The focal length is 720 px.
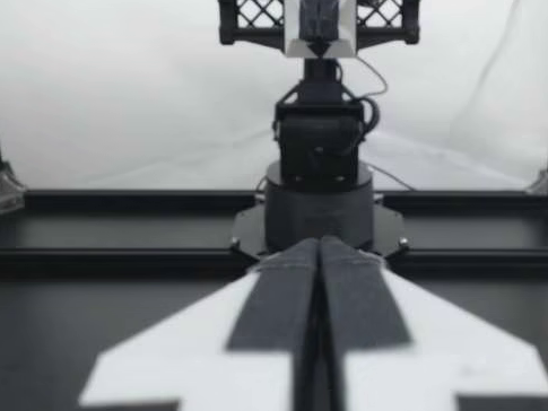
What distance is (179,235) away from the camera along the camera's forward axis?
859mm

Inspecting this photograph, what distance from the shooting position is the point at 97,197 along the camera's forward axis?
93.3 centimetres

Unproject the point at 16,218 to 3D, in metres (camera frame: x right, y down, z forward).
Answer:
(-0.318, 0.016, 0.918)

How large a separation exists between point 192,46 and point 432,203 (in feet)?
1.198

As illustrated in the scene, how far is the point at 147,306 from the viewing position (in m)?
0.724

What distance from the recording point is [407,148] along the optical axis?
0.977 m

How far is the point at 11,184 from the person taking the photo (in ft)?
3.039

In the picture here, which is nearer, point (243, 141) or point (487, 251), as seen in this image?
point (487, 251)

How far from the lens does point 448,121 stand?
950 millimetres

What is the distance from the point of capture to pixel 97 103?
96.4cm

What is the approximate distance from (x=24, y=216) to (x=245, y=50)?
1.140ft

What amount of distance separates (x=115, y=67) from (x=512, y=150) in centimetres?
53.0

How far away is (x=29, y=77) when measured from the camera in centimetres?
94.3

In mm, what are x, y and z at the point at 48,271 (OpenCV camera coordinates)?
(-244, 72, 797)

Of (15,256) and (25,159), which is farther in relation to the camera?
(25,159)

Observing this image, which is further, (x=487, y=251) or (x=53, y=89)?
(x=53, y=89)

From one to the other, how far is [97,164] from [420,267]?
0.473 metres

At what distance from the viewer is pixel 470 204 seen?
90.6 centimetres

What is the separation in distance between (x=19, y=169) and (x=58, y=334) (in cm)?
36.9

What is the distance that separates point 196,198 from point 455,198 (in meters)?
0.331

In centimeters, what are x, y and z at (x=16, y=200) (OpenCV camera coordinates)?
(-32.4, -0.6, 93.4)
